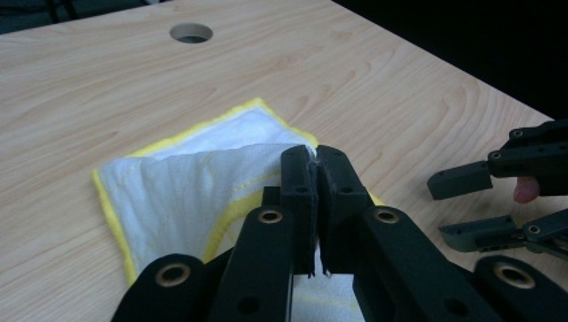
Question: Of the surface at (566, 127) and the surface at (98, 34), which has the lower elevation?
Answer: The surface at (98, 34).

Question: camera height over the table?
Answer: 0.182 m.

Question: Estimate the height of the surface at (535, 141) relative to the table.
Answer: 0.067 m.

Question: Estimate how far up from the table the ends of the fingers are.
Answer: 0.097 m.

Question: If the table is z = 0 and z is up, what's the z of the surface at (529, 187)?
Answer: 0.044 m.

